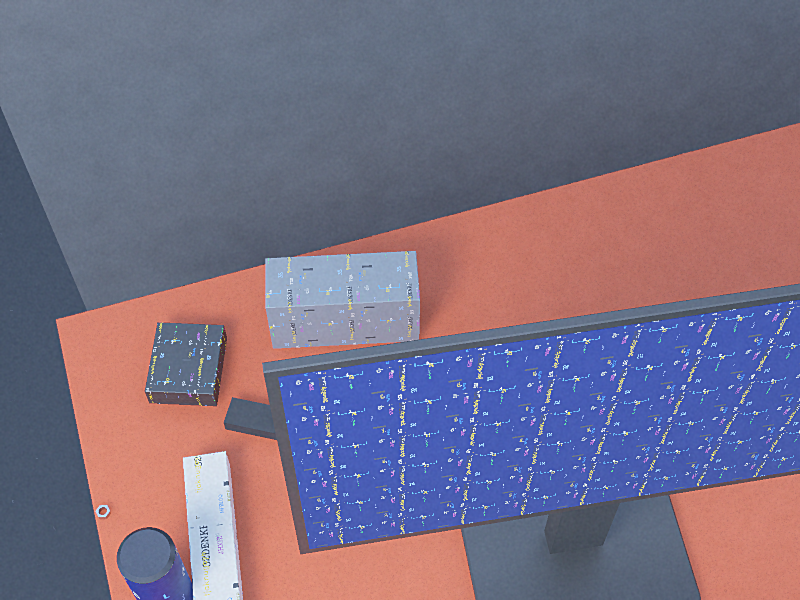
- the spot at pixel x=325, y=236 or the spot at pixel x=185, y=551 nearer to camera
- Looks like the spot at pixel x=185, y=551.
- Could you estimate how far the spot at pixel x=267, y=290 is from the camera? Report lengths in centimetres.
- 127 centimeters.
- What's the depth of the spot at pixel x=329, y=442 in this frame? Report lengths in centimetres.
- It's roughly 87 centimeters from the lens.
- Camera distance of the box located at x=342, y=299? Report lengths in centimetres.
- Maybe 127 centimeters.
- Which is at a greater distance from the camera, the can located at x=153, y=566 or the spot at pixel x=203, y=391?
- The spot at pixel x=203, y=391 lies farther out.
